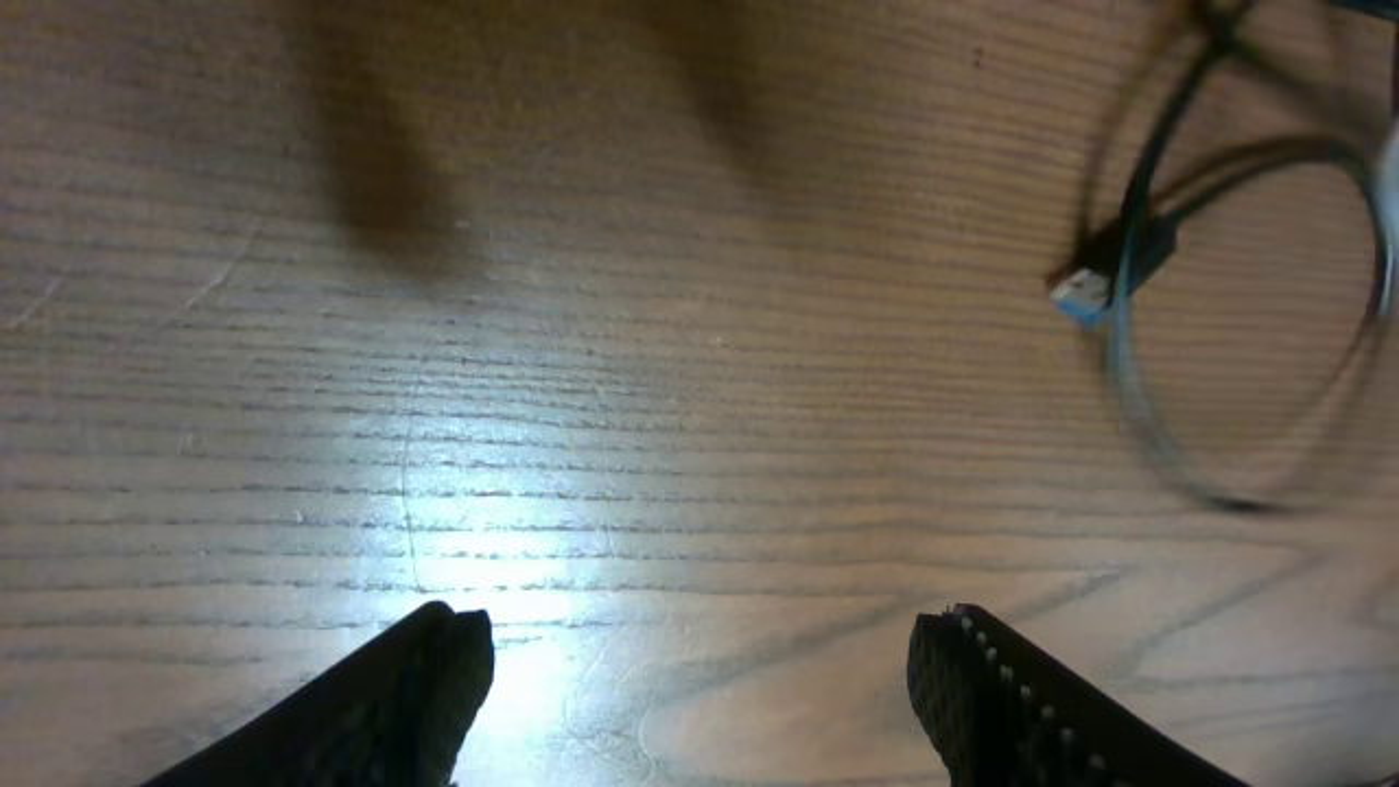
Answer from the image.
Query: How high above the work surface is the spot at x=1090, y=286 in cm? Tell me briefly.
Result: It's 0.0 cm up.
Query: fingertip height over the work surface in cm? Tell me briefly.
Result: The drop is 7.4 cm.
